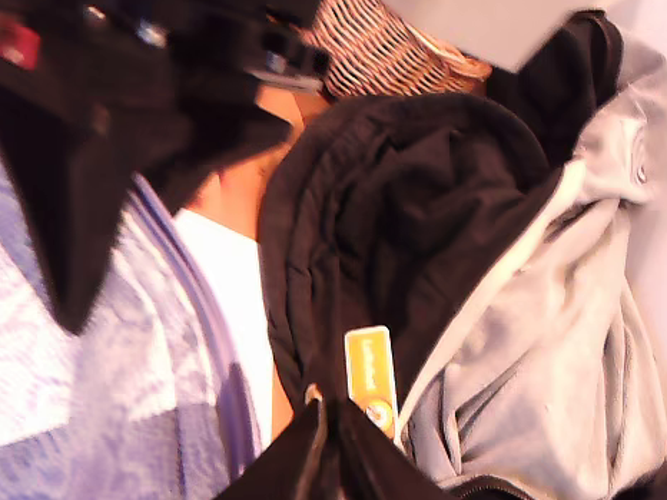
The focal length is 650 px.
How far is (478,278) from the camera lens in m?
0.50

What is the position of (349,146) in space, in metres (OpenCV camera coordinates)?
(0.013, -0.082, 0.524)

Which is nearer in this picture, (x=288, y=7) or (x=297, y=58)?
(x=288, y=7)

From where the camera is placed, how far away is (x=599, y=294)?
0.54 m

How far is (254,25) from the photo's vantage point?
16.3 cm

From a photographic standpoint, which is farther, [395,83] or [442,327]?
[395,83]

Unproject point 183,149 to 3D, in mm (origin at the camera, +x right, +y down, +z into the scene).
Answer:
(-41, -27, 177)

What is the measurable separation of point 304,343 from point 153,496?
0.31 metres

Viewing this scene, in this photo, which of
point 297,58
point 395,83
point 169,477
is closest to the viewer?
point 169,477

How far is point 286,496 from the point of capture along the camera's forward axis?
89mm

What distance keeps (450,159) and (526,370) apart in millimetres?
177

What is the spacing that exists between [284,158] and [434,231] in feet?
0.44

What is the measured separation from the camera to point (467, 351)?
49.6cm

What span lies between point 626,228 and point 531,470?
261 millimetres

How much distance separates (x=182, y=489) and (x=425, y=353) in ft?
1.19

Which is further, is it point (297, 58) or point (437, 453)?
point (437, 453)

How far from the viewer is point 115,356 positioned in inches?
7.04

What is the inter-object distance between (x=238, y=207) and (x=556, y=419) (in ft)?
0.92

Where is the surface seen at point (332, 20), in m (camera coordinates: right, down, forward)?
(-0.001, -0.202, 0.586)

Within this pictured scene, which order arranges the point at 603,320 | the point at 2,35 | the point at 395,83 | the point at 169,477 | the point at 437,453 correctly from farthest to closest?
the point at 395,83
the point at 603,320
the point at 437,453
the point at 169,477
the point at 2,35

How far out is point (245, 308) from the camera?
462mm

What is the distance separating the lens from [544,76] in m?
0.61

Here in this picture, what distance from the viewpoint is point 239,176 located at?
1.672ft
